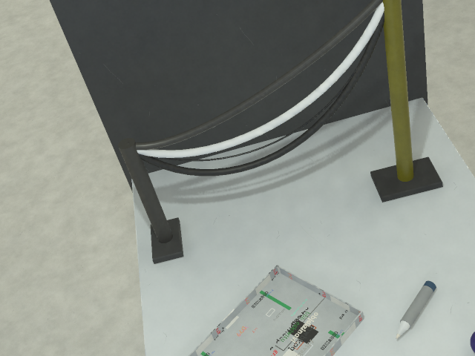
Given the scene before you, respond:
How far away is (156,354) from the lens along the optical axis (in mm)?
1173

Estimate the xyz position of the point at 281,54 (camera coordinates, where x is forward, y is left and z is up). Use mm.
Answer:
(1392, -86, 239)

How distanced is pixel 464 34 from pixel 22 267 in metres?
2.111

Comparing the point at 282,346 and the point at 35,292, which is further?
the point at 35,292

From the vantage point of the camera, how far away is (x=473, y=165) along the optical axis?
257.4 centimetres

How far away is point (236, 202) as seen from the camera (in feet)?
4.589

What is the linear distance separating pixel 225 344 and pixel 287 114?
0.390 meters

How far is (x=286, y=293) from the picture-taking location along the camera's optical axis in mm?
1204

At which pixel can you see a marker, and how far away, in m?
(415, 307), 1.110 m

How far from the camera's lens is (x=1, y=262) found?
8.970 ft

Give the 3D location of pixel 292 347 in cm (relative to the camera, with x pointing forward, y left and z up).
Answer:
(112.3, -8.5, -26.5)

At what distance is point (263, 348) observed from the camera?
1.133 m

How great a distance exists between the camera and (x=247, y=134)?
121.6cm

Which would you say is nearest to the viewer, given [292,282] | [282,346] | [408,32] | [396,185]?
[282,346]

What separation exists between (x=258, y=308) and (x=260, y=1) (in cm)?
55.3

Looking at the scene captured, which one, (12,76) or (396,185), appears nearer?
(396,185)

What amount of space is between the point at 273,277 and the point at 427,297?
26.0 cm

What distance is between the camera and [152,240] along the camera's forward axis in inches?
53.14
